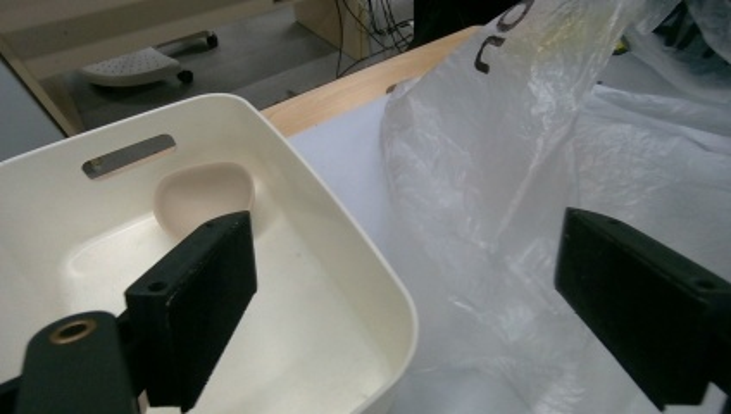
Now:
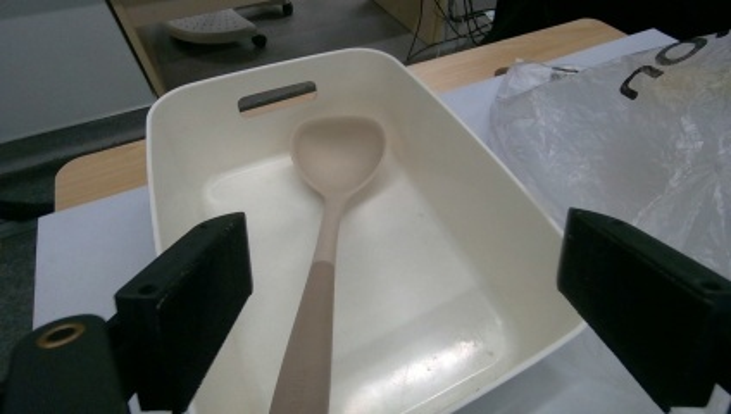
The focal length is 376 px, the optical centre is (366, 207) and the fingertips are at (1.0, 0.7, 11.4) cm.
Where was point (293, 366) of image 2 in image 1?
out of view
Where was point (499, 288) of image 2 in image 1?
[369, 325]
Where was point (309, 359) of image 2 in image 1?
out of view
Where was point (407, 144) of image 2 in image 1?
[276, 183]
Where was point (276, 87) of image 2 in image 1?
[126, 145]
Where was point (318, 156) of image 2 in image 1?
[186, 209]
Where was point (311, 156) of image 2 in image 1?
[178, 210]
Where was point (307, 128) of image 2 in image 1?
[171, 182]
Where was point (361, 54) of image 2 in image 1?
[212, 100]
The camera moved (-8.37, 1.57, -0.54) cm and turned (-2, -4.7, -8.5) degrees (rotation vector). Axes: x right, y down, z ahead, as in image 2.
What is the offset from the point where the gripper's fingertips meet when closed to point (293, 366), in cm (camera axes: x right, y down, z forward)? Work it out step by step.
In image 1: out of view, so can't triangulate
Depth ≈ 15.8 cm
Right of the camera = (x - centre x) * depth / focal length = (293 - 366) * 15.8 / 376 = -3.1 cm
Down from the camera = (y - centre y) * depth / focal length = (366 - 207) * 15.8 / 376 = 6.7 cm
From the fingertips = (right, down, depth) - fingertips = (-3.1, 6.7, 15.8) - (1.0, 0.7, 11.4) = (-4.1, 6.0, 4.4) cm
If I closed now, would that point be between the fingertips? no
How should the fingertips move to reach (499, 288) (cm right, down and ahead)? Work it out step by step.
In image 1: (369, 325)
Lens distortion: small
With the camera's turn undone = (369, 325) rotated by (2, 4.7, 8.5) degrees = (383, 312)
Parallax in x = 383 - 499 = -116 px
Pixels from centre = 383 - 366 = 17 px
Depth = (focal length * move right - pixels from centre * move ahead) / parallax = (376 * (-8.37) - 17 * (-0.54)) / (-116) = (-3147.12 - (-9.18)) / (-116) = -3137.94 / (-116) = 27.1 cm
Right of the camera = (x - centre x) * depth / focal length = (499 - 366) * 27.1 / 376 = 9.6 cm
Down from the camera = (y - centre y) * depth / focal length = (288 - 207) * 27.1 / 376 = 5.8 cm
From the fingertips = (right, down, depth) - fingertips = (9.6, 5.8, 27.1) - (1.0, 0.7, 11.4) = (8.6, 5.1, 15.7) cm
If I closed now, would that point be between the fingertips? no
